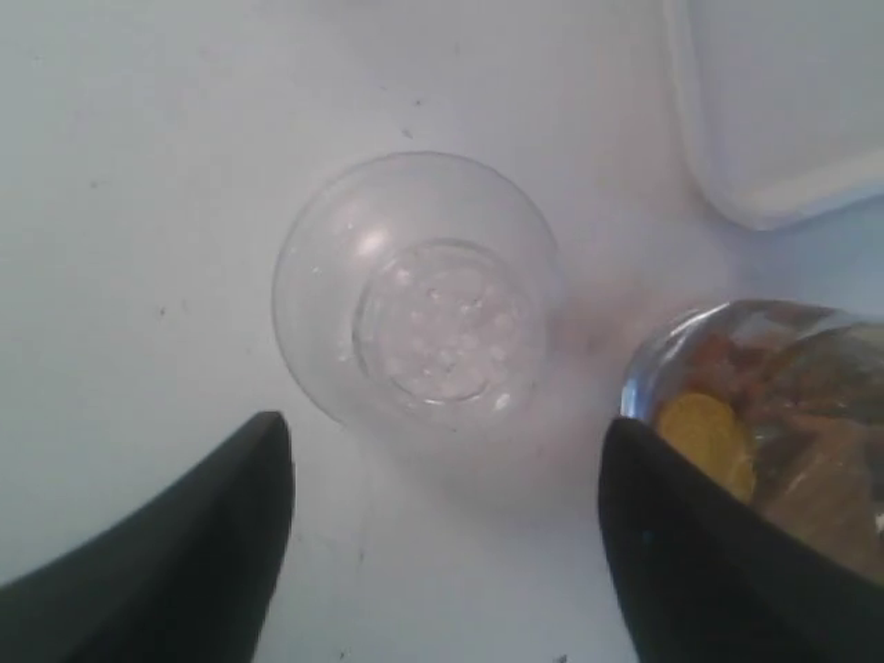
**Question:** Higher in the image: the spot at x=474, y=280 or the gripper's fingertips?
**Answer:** The spot at x=474, y=280

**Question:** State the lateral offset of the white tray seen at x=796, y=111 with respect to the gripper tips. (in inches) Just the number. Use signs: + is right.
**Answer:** 4.6

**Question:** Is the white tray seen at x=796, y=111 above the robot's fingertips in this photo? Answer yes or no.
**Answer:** Yes

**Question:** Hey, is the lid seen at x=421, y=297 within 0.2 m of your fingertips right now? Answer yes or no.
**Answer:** Yes

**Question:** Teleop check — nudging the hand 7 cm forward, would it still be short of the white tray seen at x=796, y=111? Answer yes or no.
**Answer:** Yes

